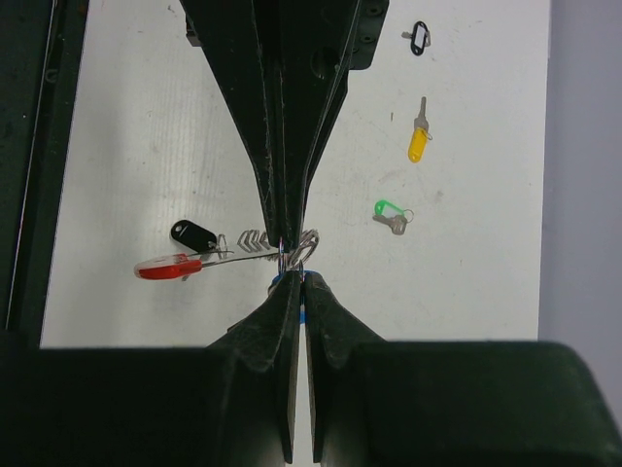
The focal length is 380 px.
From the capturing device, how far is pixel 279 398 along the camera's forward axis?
0.07 m

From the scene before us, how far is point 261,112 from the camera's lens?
119 millimetres

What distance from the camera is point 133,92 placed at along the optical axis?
1.121 ft

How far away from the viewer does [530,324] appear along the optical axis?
63.2 centimetres

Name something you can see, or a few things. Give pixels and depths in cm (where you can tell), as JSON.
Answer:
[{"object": "zigzag chain", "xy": [251, 238]}, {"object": "black tag", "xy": [194, 233], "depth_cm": 36.1}]

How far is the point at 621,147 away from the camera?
1.918 ft

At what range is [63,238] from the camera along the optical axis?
1.022 feet

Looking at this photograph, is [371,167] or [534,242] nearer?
[371,167]

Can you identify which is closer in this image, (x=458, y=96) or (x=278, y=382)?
(x=278, y=382)

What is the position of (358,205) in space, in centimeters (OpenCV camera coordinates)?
(5.9, -3.2, 46.3)

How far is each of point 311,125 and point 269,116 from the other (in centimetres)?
1.3

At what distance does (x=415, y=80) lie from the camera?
518 millimetres

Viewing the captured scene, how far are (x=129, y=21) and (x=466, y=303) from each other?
1.746 feet

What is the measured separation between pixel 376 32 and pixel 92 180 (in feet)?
0.92

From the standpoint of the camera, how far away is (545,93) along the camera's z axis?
67.5 cm

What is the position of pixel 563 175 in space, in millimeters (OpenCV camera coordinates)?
(439, -98, 654)

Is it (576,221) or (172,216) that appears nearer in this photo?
(172,216)

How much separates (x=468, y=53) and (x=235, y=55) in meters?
0.58
